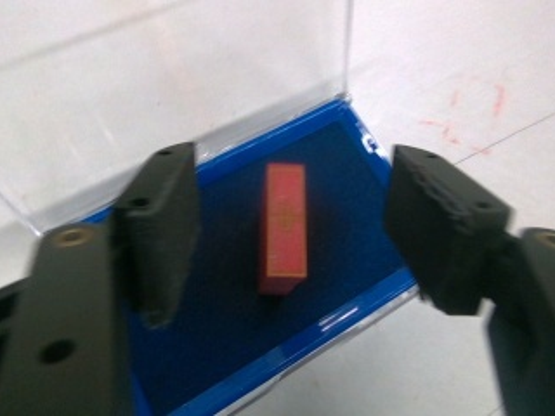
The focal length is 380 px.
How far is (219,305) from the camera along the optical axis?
0.439ft

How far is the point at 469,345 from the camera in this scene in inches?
6.05

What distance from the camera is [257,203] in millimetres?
149

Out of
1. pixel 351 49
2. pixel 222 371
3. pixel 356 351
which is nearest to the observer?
pixel 222 371

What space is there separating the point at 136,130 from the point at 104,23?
0.212 ft

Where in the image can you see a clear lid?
[115, 96]

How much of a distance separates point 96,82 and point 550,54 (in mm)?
241

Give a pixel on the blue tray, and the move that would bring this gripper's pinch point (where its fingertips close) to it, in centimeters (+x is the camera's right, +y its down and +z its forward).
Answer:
[351, 316], offset (2.5, 4.4, 2.9)

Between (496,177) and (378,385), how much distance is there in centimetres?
11.2

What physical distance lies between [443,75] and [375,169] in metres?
0.081

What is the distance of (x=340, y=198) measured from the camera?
0.153 m

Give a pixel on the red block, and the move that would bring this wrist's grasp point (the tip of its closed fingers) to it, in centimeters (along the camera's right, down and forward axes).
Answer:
[285,227], offset (0.0, 1.0, 0.2)

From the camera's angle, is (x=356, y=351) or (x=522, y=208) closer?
(x=356, y=351)

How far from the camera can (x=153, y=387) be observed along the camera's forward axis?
12.3cm

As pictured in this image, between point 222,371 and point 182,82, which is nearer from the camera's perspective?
point 222,371

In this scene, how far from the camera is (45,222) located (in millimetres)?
151

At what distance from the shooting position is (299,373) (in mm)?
143

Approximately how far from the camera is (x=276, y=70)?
188mm

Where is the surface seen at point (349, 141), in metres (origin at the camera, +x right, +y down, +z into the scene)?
(0.031, -0.028, 0.161)

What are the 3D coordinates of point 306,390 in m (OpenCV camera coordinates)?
(0.011, 0.069, 0.141)
